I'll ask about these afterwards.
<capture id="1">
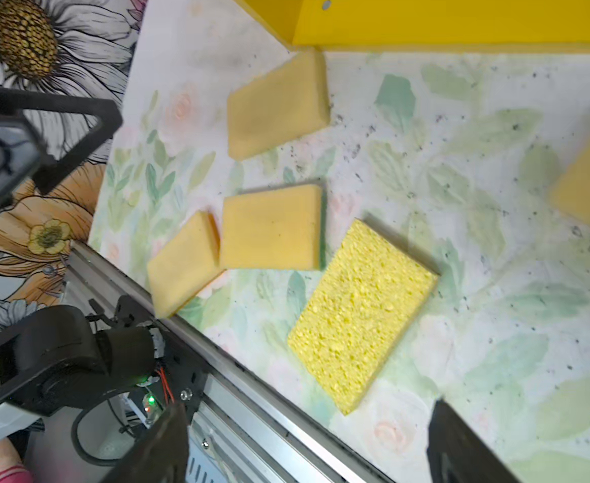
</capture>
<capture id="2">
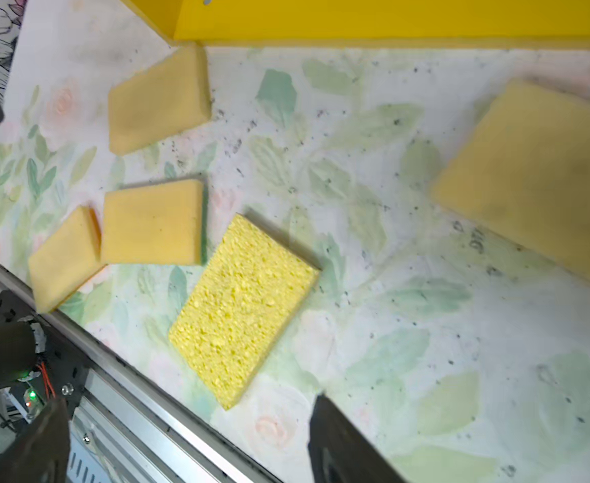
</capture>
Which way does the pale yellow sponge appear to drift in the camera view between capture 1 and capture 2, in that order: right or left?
left
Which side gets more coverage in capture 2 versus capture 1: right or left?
right
